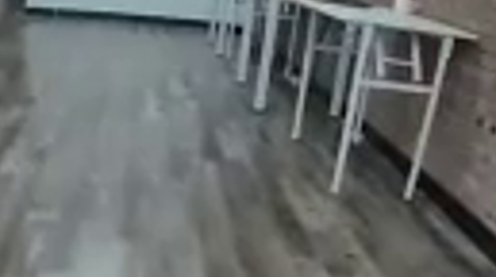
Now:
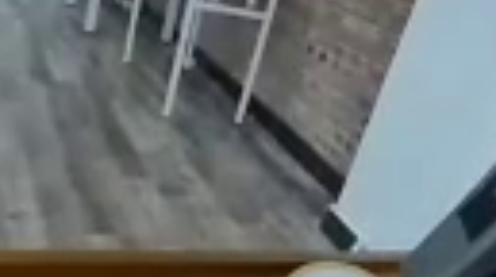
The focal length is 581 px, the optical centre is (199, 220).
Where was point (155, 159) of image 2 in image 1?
[323, 238]
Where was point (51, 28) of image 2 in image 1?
[222, 108]
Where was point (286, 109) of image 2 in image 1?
[457, 185]
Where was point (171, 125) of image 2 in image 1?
[339, 203]
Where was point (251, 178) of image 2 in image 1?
[422, 257]
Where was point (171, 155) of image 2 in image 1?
[339, 234]
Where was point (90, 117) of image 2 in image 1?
[259, 195]
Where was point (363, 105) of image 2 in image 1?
out of view
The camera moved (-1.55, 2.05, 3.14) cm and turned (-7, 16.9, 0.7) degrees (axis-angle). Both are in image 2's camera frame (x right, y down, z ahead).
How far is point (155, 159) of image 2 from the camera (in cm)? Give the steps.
Same point in image 1: (323, 238)
Lens distortion: small
Corrected for the turn = (323, 238) rotated by (7, -16.9, -0.7) degrees = (149, 166)
Parallax in y = 166 − 159 = 7 px, too small to triangulate
Depth ≈ 205.0 cm
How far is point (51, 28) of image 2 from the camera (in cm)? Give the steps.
Same point in image 1: (222, 108)
Lens distortion: too large to triangulate
Depth ≈ 316.0 cm
